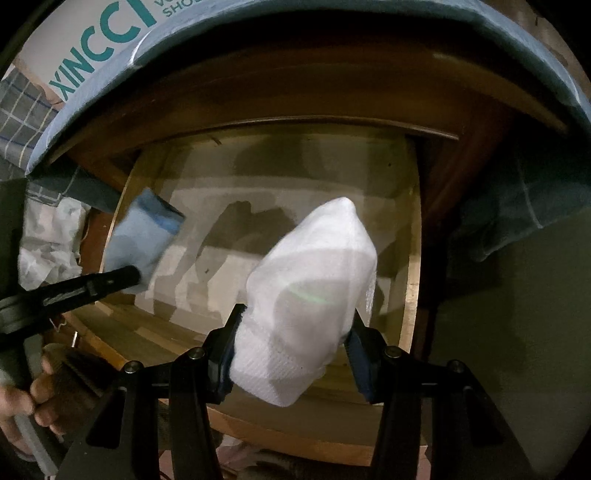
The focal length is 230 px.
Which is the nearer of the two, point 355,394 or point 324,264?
point 324,264

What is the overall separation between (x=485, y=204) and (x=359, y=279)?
0.14m

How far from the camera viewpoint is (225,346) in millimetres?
83

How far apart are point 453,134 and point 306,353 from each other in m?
0.14

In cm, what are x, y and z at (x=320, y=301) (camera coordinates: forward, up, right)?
(8.9, -2.0, 1.0)

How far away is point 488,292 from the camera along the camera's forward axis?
184mm

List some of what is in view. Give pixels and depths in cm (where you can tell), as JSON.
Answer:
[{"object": "blue-and-white box lettered XINCCI", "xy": [91, 38]}, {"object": "blue garment", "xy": [142, 236], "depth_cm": 17.0}, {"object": "white rolled garment", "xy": [310, 295], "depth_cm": 8.9}]

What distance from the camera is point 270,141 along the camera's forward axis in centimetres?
29.5

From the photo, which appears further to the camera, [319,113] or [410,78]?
[319,113]

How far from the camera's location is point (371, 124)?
0.373 feet

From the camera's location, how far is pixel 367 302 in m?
0.22

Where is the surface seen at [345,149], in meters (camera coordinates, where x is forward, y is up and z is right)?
(0.268, 0.131, 0.065)

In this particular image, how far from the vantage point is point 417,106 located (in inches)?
3.42

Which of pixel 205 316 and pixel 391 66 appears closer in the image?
pixel 391 66

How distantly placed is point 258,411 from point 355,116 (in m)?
0.18

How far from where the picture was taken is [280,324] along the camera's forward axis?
0.09 meters

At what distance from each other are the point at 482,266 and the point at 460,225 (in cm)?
7.5

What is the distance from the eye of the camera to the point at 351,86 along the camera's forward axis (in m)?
0.09
